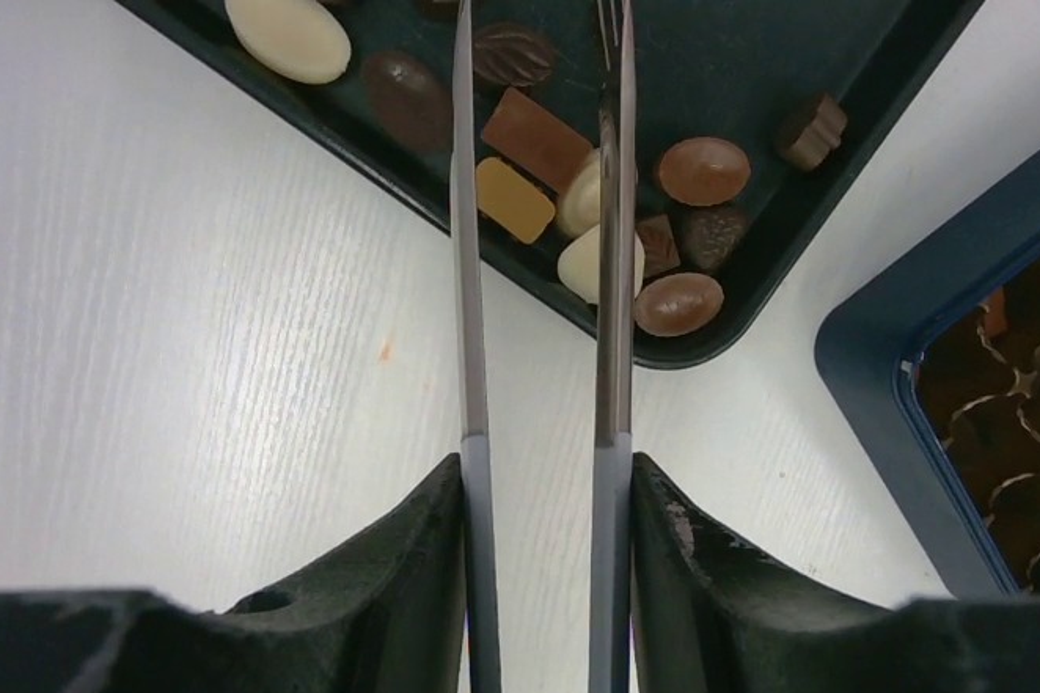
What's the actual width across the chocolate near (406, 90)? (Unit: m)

Maybe 0.025 meters.

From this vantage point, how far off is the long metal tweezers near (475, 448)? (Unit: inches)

Roughly 5.5 inches.

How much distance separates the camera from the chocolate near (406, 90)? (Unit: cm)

22.8 centimeters, roughly.

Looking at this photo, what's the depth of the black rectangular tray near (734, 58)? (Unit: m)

I'd estimate 0.262 meters.

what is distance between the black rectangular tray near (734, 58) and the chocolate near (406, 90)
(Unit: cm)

That's roughly 12.7 centimeters.

